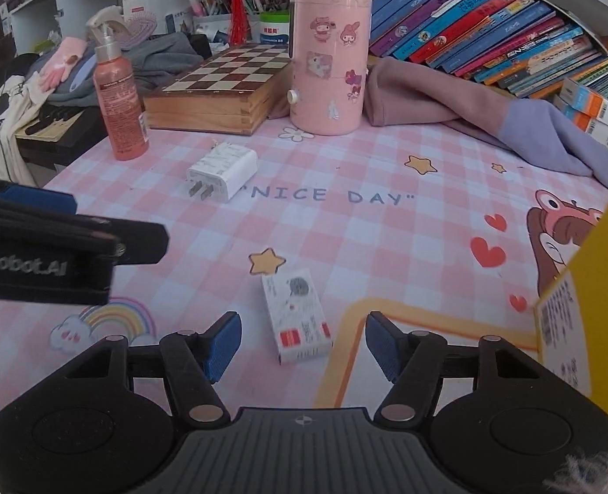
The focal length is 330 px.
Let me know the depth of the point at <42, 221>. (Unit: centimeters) 6.4 cm.
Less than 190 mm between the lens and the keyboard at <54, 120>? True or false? False.
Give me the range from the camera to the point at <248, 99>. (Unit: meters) 0.314 m.
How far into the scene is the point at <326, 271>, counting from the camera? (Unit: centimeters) 22.4 cm.
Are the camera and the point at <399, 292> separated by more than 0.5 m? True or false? False.
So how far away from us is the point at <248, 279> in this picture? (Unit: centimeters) 21.6 cm.
